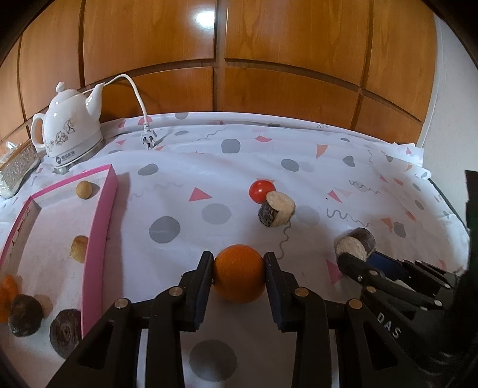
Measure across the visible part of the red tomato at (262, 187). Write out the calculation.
Real size ≈ 2.8 cm
Edge pixels: (252, 199), (269, 181)
Size in the image = √((269 − 252)² + (199 − 181)²) = 25 px
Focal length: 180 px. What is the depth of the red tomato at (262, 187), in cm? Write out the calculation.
Depth = focal length × real size ÷ size in the image = 180 × 2.8 ÷ 25 = 20.2 cm
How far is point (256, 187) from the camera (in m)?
0.202
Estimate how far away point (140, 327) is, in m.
0.062
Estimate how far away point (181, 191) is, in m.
0.212
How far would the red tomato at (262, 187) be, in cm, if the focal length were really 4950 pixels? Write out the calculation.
Depth = focal length × real size ÷ size in the image = 4950 × 2.8 ÷ 25 = 554.4 cm
